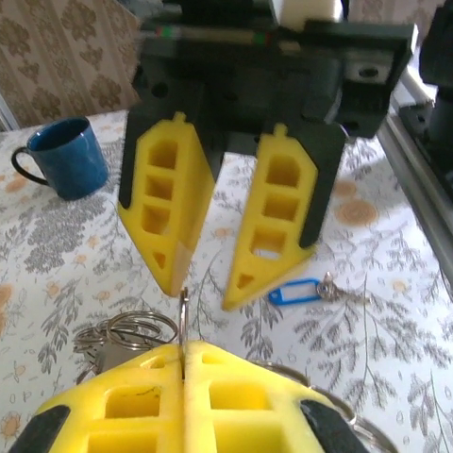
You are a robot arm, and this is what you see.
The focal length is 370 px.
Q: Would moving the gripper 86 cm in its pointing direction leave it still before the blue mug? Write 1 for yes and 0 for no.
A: 0
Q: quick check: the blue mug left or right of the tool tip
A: left
